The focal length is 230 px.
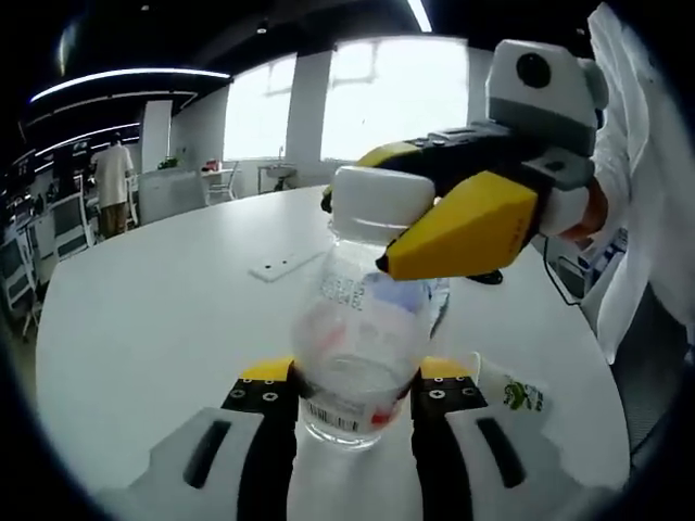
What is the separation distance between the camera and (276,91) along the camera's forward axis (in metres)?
2.77

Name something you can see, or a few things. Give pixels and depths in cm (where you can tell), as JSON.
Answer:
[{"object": "round white table", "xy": [141, 315]}, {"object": "white screw cap", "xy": [380, 198], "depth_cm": 6.1}, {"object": "flat white strip", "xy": [285, 264], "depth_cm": 38.0}]

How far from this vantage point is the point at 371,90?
2.23 meters

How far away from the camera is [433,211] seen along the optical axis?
0.06 metres

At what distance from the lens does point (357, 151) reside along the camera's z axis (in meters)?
2.60

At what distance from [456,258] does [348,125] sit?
2.97 m

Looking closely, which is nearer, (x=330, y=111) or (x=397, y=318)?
(x=397, y=318)

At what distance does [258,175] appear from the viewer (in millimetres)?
2848

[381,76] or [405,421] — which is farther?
[381,76]

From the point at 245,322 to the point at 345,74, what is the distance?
3.19m

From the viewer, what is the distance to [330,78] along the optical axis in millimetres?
2328

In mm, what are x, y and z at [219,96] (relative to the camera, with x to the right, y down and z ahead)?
(-2784, -3363, 3226)

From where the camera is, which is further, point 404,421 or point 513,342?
point 513,342

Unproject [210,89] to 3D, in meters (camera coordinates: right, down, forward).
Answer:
(-3.142, -3.680, 3.196)

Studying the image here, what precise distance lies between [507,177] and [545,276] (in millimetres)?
588

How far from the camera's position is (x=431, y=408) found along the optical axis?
0.06 meters

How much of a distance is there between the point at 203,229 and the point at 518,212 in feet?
2.10

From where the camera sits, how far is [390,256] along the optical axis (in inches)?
2.34
